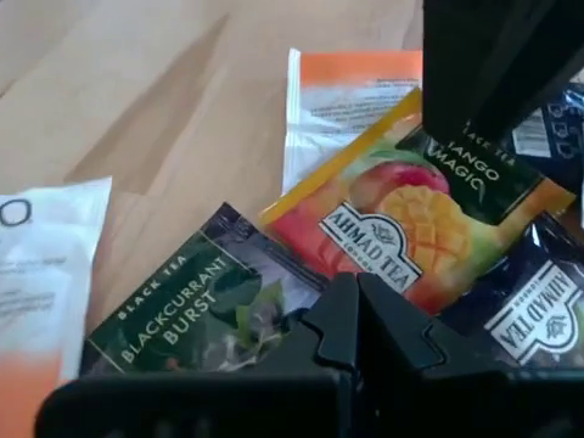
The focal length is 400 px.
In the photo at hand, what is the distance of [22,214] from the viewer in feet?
0.41

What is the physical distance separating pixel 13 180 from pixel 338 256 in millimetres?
108

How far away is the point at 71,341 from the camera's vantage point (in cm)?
10.1

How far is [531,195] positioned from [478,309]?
0.139ft

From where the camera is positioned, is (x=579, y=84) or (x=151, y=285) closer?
(x=151, y=285)

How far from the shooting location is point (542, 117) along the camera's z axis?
0.13 meters

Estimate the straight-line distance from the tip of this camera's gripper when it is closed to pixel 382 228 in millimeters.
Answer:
19

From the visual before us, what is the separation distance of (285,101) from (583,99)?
11.0cm

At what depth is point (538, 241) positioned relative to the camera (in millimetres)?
107

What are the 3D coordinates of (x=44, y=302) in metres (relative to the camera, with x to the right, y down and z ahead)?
(-0.064, 0.022, 0.107)

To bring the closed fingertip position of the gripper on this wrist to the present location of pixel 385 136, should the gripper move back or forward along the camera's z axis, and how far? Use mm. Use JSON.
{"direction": "forward", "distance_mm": 26}

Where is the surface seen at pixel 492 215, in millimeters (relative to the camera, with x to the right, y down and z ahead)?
(59, -1, 112)

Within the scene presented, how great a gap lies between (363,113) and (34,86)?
0.423 feet

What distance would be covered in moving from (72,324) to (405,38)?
16.4 centimetres

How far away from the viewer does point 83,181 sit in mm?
132

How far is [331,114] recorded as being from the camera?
0.14 m

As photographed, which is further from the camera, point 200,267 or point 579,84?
point 579,84

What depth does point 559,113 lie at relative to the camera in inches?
5.26

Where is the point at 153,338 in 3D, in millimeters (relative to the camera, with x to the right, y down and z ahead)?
(-34, 29, 100)

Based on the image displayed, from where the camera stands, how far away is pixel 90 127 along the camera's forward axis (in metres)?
0.15

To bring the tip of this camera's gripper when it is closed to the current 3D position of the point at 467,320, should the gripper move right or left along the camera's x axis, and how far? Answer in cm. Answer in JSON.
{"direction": "right", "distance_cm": 2.5}

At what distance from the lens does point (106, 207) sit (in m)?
0.13

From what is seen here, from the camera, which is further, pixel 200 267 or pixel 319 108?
pixel 319 108

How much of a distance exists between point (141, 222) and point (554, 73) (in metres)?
0.13

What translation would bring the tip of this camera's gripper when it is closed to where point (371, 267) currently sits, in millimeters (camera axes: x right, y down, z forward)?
(3, -6, 1)
